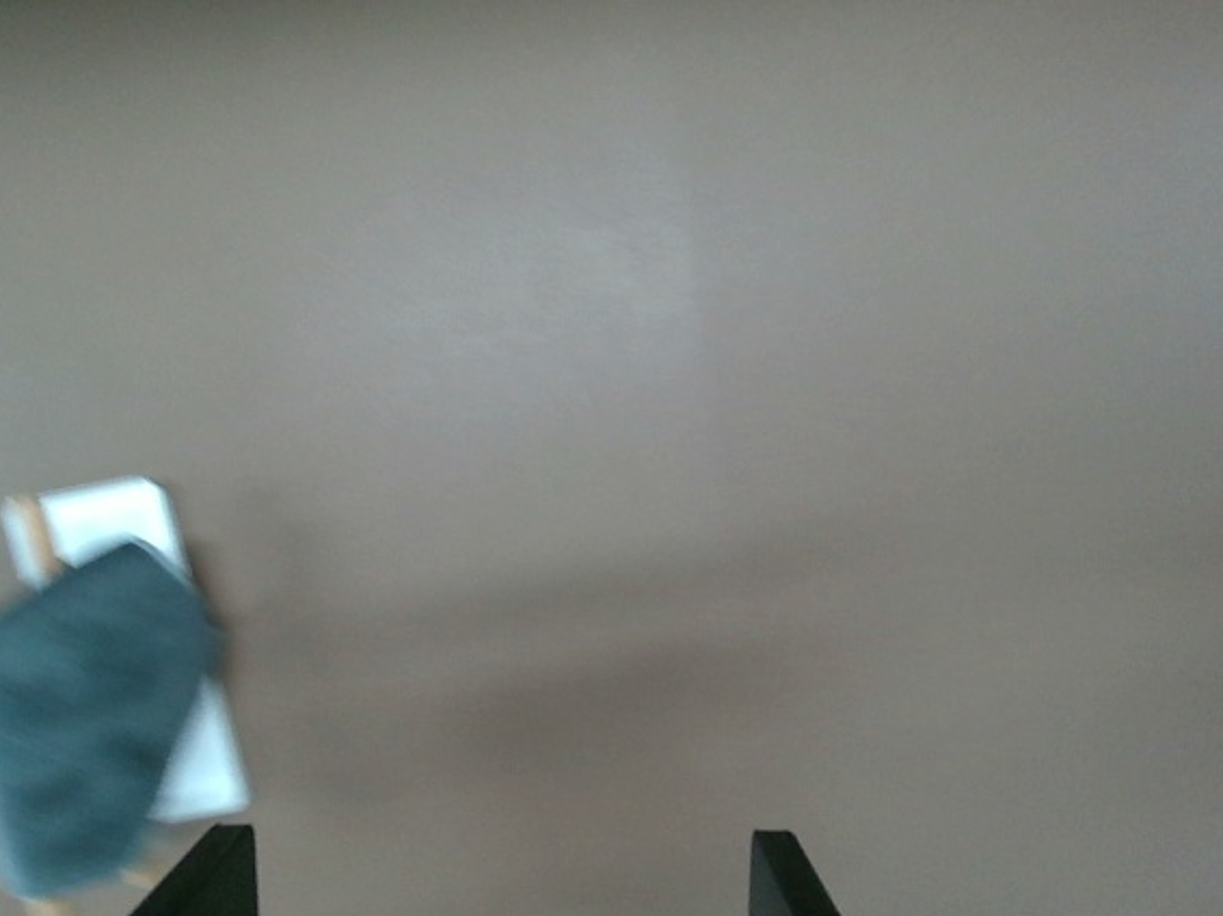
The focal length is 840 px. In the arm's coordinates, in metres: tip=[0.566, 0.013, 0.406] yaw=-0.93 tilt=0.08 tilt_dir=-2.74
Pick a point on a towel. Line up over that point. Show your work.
Towel: pixel (68, 735)
Spot straight below the gripper: (558, 519)
Error right in the picture ~ -0.275 m
Error up in the picture ~ -0.097 m
Picture right, in the arm's axes = (cos(yaw), sin(yaw)) = (cos(-0.93), sin(-0.93)) = (0.598, -0.802)
Picture up, in the arm's axes = (-sin(yaw), cos(yaw)) = (0.802, 0.598)
Move = error right * picture right + error up * picture up = -0.275 * (0.598, -0.802) + (-0.097) * (0.802, 0.598) = (-0.242, 0.163) m
Target = tip + move = (0.566, 0.013) + (-0.242, 0.163) = (0.324, 0.176) m
Length of the move = sqrt((-0.242)**2 + 0.163**2) = 0.292 m
Already lined up (within 0.02 m)? 0.292 >= 0.02, so no
